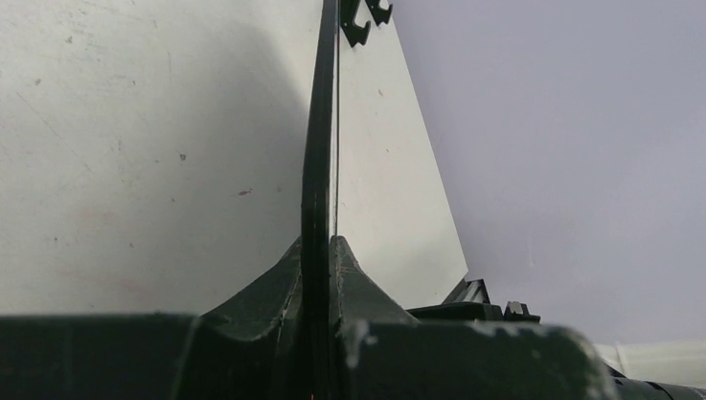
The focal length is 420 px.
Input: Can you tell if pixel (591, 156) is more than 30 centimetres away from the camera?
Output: yes
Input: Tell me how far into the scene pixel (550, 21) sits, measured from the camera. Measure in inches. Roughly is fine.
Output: approximately 27 inches
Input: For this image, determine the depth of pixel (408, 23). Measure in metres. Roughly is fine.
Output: approximately 0.79 metres
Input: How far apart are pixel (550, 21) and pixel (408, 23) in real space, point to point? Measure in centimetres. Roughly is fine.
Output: approximately 25 centimetres
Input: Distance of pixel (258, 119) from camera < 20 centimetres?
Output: no
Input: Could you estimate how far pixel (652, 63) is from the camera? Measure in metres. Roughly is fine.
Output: approximately 0.63 metres
